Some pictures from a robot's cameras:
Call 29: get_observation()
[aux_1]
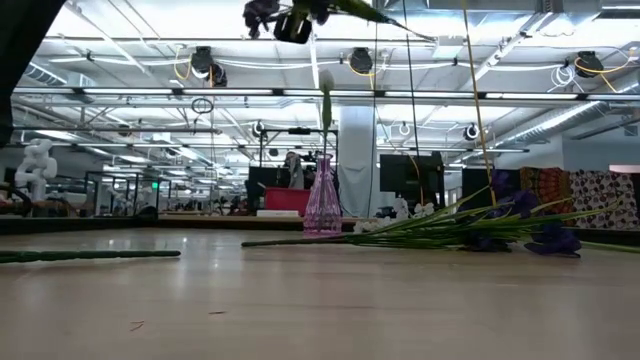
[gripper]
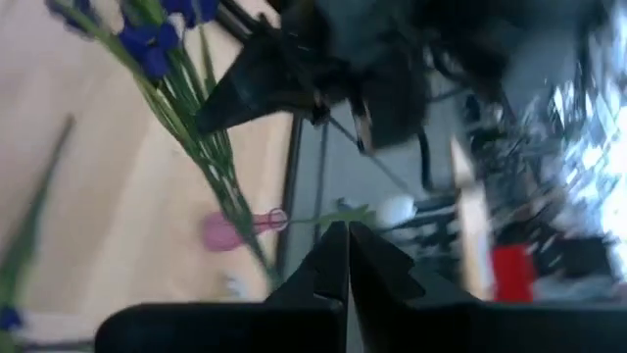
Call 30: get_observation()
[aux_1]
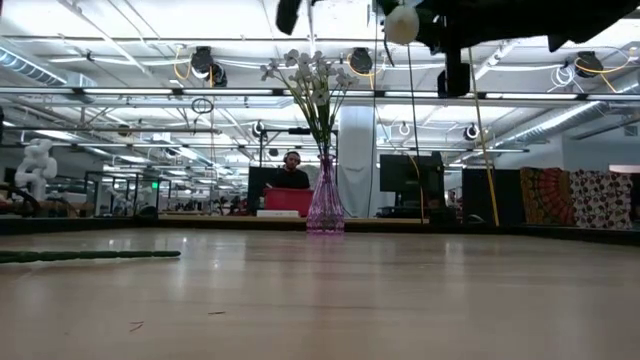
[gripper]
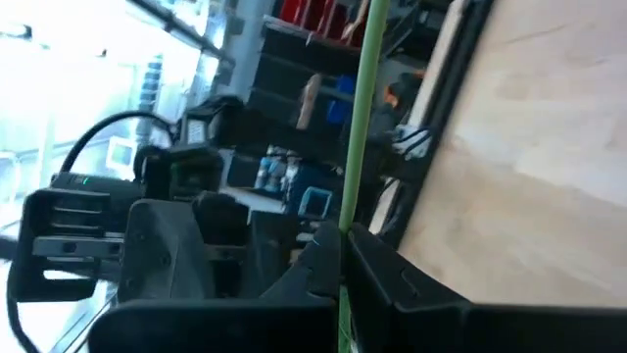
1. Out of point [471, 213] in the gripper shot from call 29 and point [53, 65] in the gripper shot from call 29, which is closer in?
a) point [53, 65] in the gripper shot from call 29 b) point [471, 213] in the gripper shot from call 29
a
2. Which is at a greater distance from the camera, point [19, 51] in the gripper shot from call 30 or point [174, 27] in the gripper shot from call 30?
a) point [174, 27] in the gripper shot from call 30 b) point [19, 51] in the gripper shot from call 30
a
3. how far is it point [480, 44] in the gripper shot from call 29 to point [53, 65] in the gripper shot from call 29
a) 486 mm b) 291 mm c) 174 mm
a
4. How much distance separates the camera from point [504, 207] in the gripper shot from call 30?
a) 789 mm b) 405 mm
b
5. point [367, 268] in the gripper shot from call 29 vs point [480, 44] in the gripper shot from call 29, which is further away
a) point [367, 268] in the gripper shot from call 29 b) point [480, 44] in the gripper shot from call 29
b
